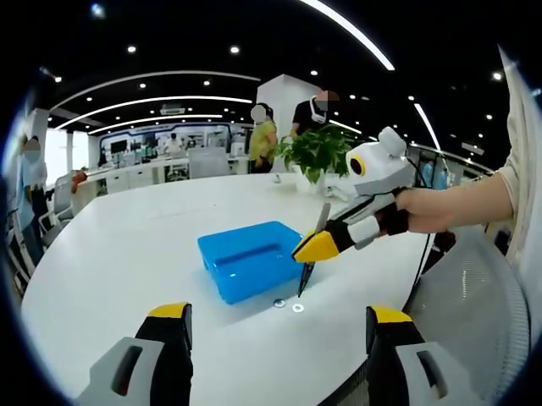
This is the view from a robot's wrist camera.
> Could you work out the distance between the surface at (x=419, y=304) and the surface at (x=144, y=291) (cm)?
About 45.3 centimeters.
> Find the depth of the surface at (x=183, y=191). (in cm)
About 73.1 centimeters.
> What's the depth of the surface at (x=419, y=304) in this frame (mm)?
About 212 millimeters.
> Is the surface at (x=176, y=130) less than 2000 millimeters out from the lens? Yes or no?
No.
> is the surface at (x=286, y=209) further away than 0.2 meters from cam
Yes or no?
Yes.
